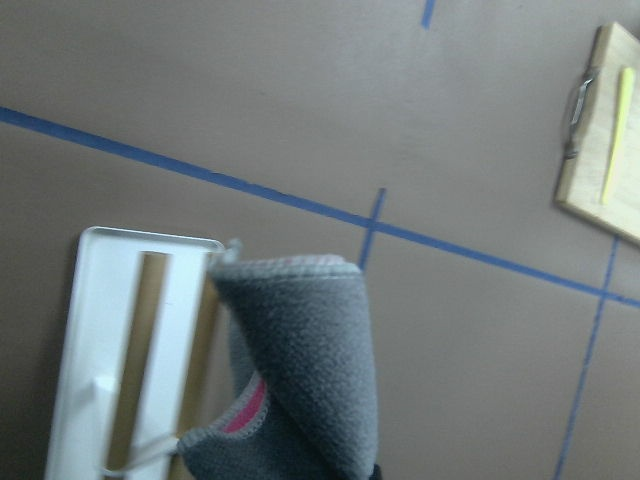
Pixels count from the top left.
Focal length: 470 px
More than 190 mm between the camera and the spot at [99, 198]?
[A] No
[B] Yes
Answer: B
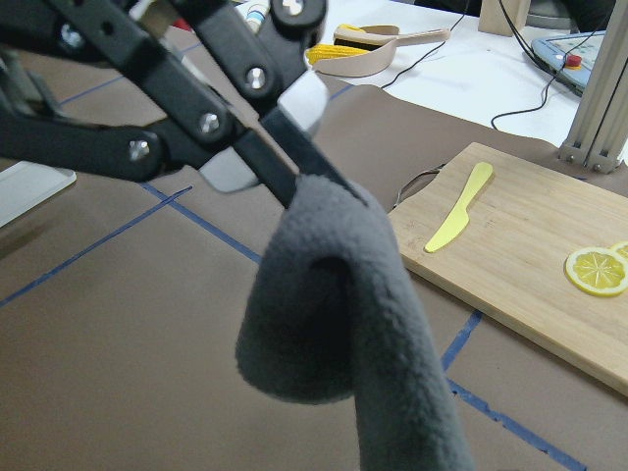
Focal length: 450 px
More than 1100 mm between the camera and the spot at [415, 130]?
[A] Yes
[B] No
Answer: B
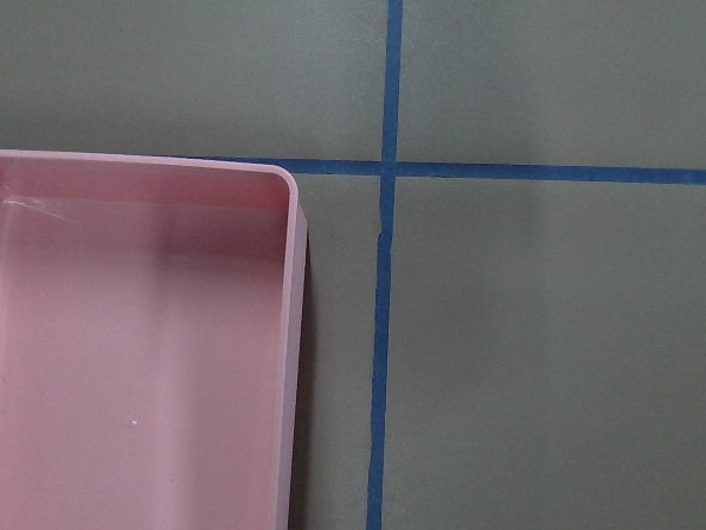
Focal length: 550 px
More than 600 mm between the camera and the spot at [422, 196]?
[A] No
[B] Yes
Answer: A
